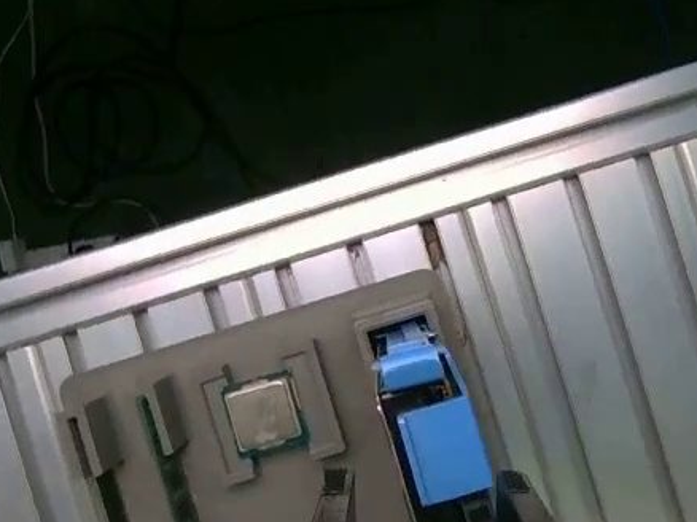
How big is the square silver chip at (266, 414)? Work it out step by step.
True size: about 3.4 cm
Endpoints: (230, 424), (296, 406)
Size in pixels = sqrt((296 - 230)^2 + (424 - 406)^2) = 68 px
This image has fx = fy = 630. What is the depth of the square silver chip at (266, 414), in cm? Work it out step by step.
Depth = focal length * true size / size in pixels = 630 * 3.4 / 68 = 31.5 cm
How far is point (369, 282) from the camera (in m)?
0.33
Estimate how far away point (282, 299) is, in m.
0.33
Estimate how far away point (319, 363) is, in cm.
31.4
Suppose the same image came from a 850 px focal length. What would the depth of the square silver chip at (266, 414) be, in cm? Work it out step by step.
Depth = focal length * true size / size in pixels = 850 * 3.4 / 68 = 42.5 cm
